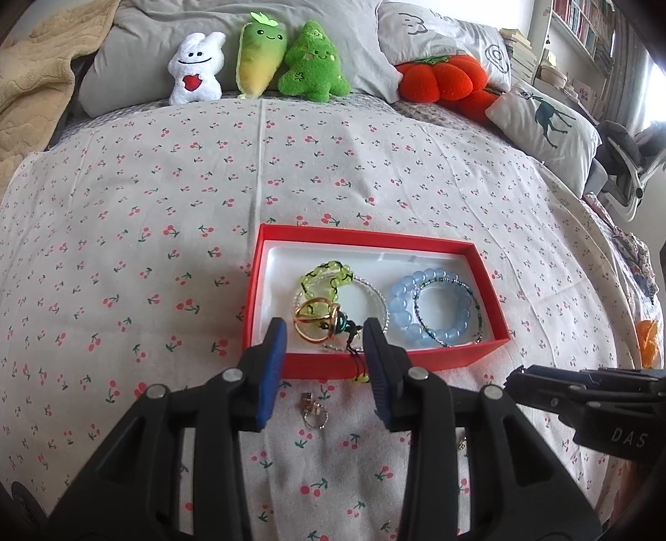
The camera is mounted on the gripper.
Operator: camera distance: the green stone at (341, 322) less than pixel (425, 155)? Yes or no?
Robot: yes
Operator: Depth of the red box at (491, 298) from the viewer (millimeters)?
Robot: 174 mm
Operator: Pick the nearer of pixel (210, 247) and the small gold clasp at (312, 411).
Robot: the small gold clasp at (312, 411)
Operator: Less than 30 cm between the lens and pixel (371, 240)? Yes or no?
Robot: yes
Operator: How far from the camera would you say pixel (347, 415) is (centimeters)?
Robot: 15.6 cm
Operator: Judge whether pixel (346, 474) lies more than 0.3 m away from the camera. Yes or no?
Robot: no
